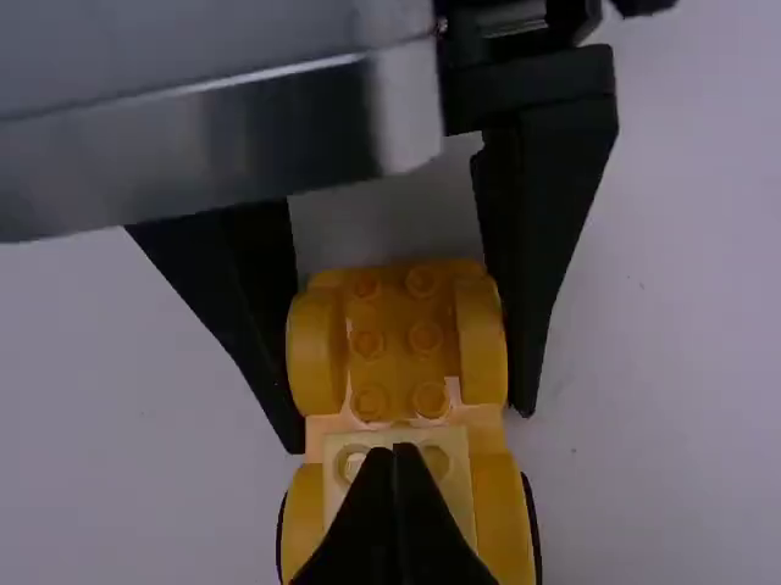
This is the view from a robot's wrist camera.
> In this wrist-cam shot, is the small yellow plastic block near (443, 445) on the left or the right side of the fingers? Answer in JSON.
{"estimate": "right"}
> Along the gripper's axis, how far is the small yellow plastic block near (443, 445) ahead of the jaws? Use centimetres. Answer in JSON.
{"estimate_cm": 0.7}
